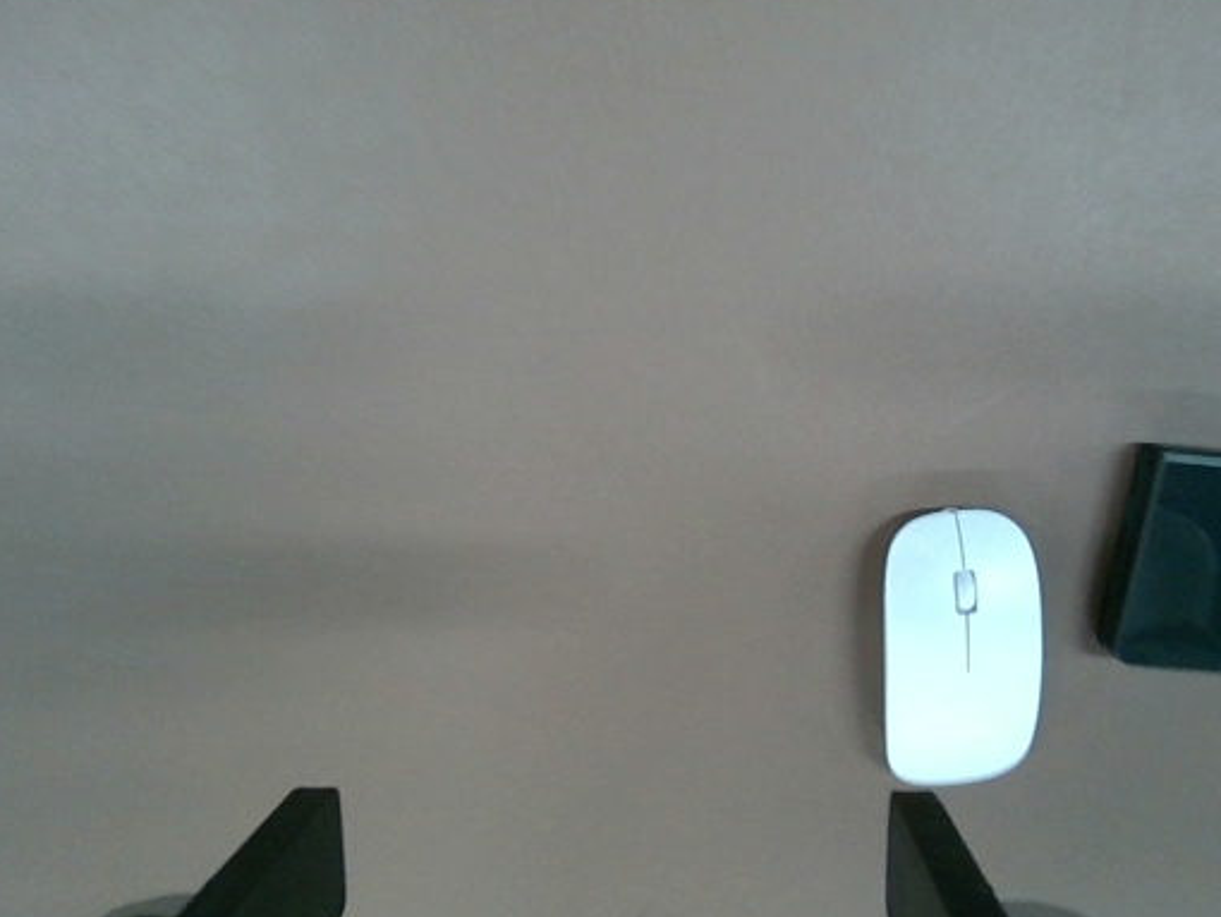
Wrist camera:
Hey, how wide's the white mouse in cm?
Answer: 5.6 cm.
